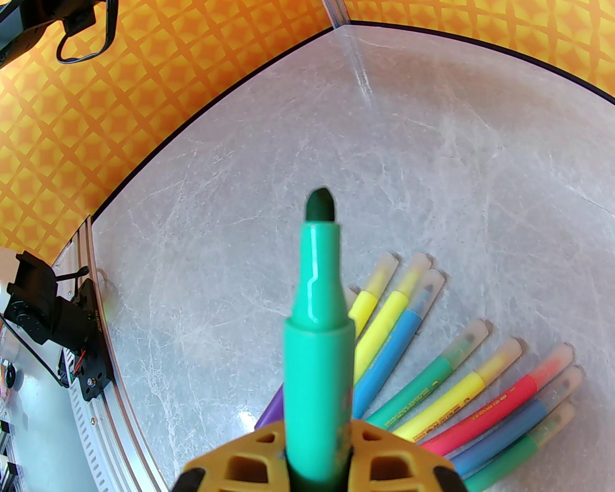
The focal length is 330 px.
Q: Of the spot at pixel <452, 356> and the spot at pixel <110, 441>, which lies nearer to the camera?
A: Pretty sure it's the spot at pixel <452, 356>.
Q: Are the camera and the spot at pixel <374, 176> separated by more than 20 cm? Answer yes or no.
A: Yes.
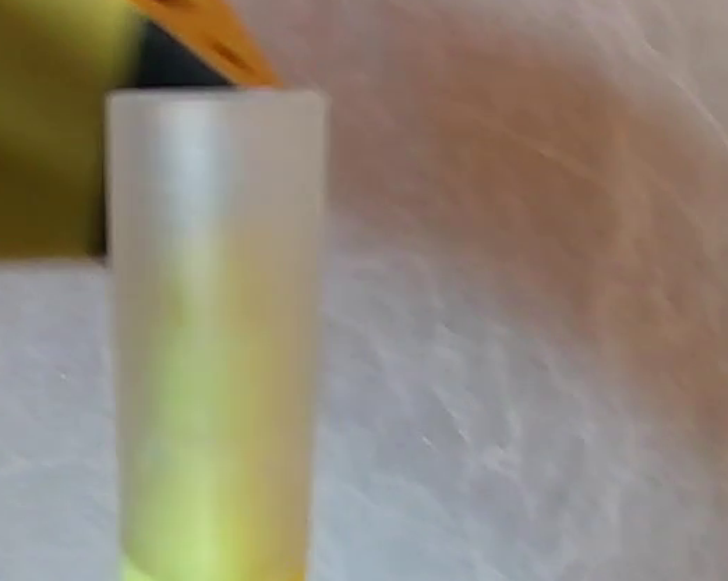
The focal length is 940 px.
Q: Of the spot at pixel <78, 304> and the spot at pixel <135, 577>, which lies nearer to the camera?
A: Pretty sure it's the spot at pixel <135, 577>.
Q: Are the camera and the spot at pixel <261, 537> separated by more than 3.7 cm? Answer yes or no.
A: Yes.
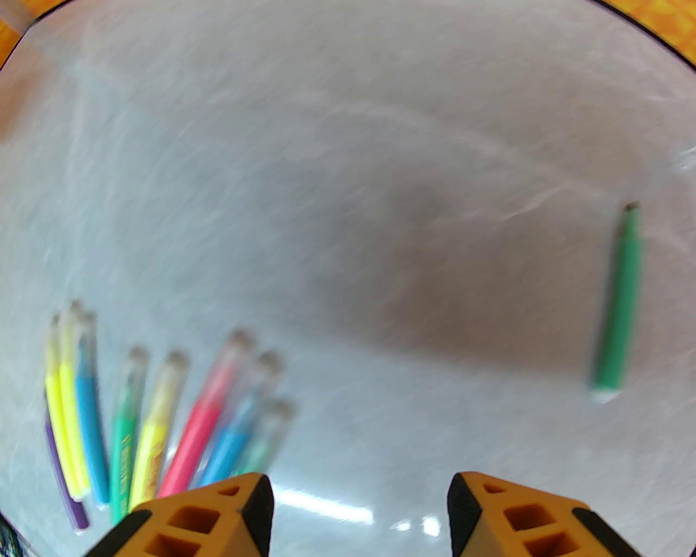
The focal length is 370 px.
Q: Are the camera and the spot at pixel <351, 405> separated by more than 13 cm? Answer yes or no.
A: Yes.
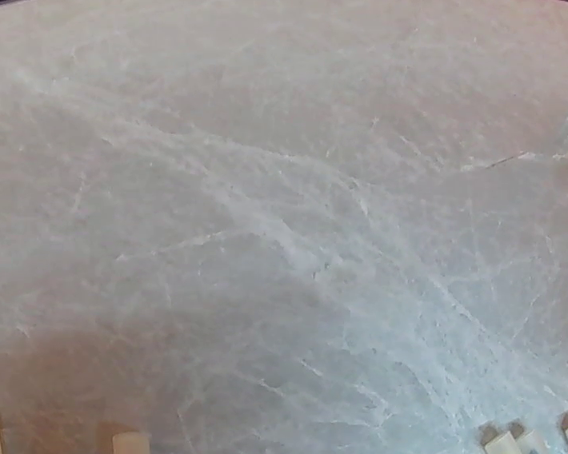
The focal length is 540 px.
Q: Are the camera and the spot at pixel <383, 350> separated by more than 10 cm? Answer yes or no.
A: Yes.
